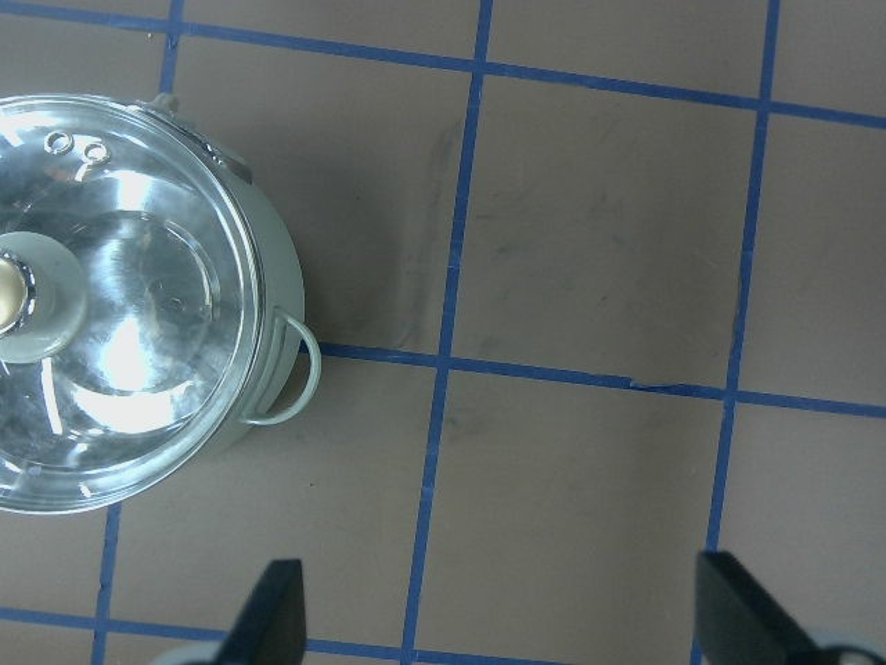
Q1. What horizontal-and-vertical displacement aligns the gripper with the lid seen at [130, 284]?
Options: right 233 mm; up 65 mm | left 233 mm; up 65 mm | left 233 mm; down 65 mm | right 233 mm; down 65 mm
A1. left 233 mm; up 65 mm

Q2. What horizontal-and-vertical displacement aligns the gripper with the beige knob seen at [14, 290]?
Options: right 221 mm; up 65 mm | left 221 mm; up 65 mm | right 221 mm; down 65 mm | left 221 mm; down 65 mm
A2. left 221 mm; up 65 mm

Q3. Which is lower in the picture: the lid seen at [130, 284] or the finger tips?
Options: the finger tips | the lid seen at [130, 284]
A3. the finger tips

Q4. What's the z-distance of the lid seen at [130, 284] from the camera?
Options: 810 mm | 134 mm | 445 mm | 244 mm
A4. 445 mm

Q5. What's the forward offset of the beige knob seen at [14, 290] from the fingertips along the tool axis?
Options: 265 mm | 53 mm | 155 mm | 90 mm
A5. 155 mm

